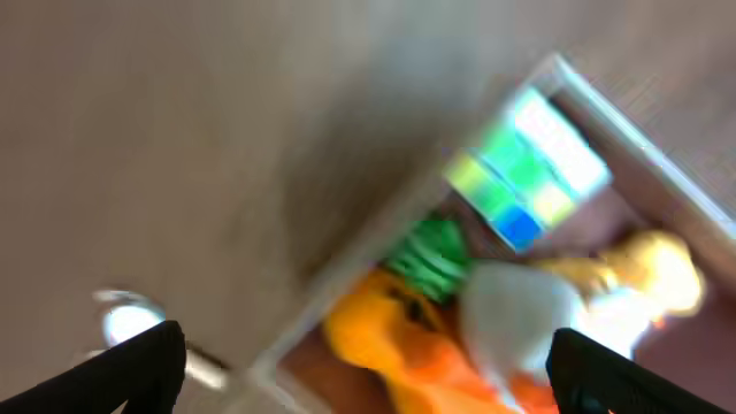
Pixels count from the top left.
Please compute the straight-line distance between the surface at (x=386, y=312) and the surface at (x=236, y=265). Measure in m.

0.131 metres

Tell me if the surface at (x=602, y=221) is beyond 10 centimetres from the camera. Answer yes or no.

yes

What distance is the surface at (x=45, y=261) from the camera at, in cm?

29.5 centimetres

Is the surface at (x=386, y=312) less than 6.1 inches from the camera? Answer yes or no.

no

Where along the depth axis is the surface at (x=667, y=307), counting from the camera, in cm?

18.8 centimetres

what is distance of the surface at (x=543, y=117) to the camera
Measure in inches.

6.4 inches

